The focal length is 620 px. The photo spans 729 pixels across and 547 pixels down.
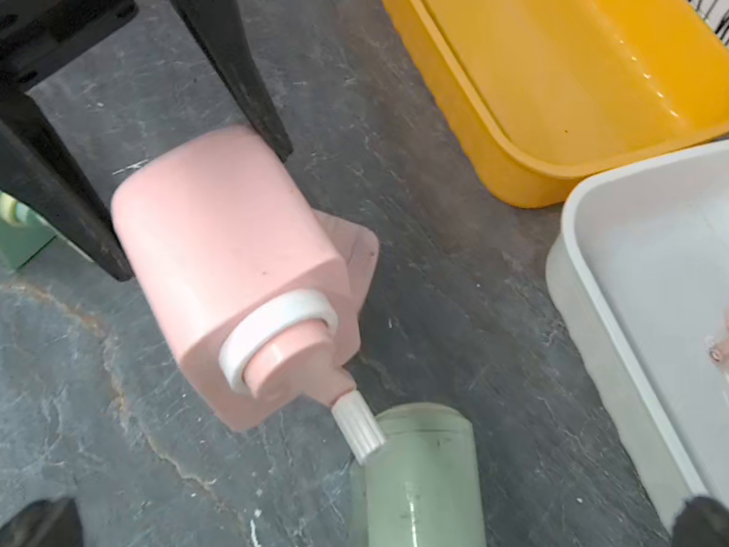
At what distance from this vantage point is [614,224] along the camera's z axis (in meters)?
0.462

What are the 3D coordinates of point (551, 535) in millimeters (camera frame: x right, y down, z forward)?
(110, 139, 382)

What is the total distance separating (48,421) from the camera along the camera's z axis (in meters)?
0.363

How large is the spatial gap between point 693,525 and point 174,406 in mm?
325

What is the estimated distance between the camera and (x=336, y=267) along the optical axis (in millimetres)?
177

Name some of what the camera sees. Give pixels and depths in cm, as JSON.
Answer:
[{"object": "pale green sharpener", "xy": [417, 499], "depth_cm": 29.2}, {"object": "pink pencil sharpener", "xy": [227, 269], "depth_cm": 17.1}]

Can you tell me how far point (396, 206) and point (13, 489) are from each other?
0.928ft

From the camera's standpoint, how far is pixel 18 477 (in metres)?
0.350

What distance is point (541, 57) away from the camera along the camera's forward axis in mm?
548

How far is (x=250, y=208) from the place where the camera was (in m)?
0.179

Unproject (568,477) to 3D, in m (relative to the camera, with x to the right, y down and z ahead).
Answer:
(0.126, 0.114, 0.398)

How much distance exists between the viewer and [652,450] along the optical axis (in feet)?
1.200

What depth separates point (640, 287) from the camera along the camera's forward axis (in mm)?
461

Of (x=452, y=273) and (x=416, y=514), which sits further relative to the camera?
(x=452, y=273)

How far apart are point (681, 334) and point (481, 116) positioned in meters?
0.207

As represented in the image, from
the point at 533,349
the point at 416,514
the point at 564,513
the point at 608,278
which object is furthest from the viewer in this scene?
the point at 608,278

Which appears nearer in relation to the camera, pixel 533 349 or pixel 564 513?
pixel 564 513

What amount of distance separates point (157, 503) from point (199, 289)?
8.92 inches
